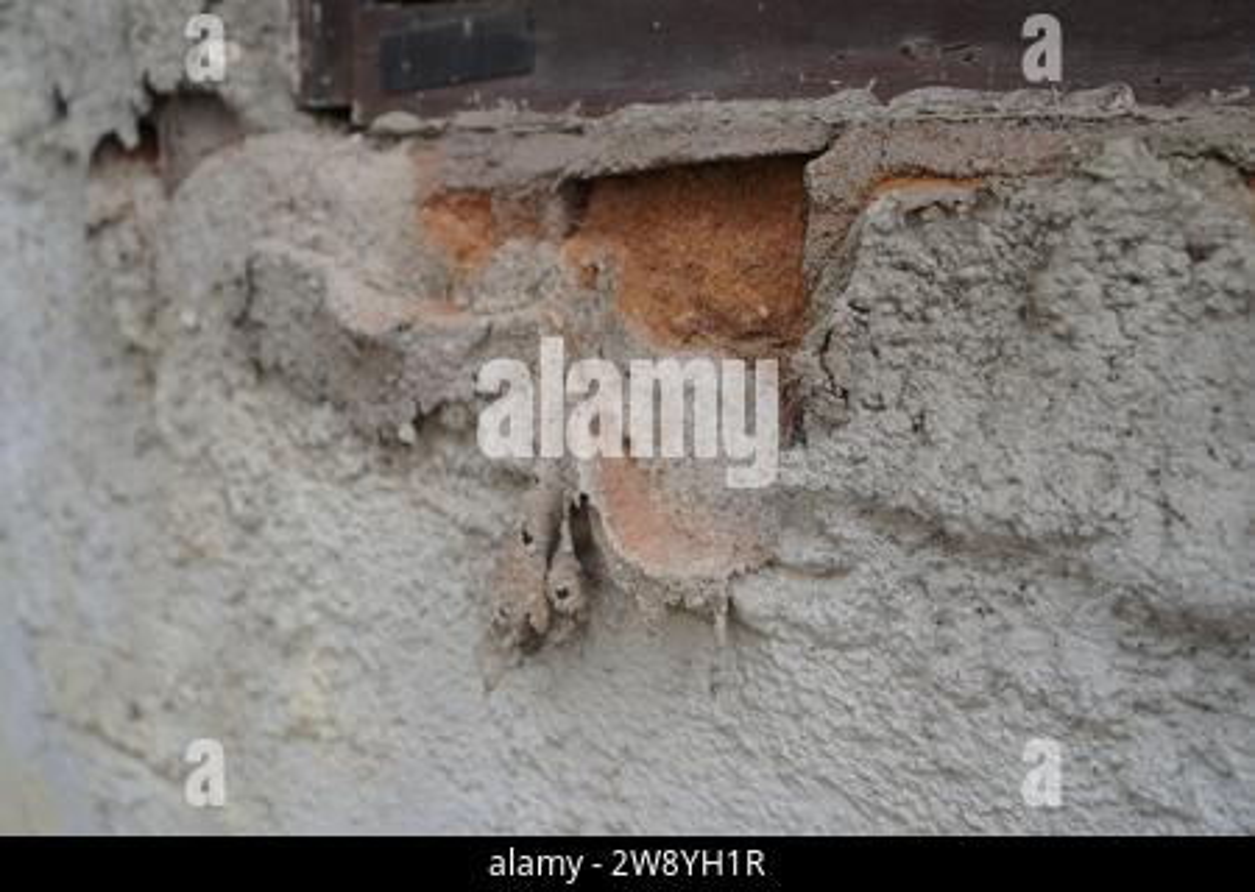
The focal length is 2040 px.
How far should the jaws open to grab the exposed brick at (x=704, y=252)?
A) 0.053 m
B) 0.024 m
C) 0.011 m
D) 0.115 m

D)

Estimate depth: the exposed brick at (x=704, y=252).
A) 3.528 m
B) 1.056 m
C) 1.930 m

B)

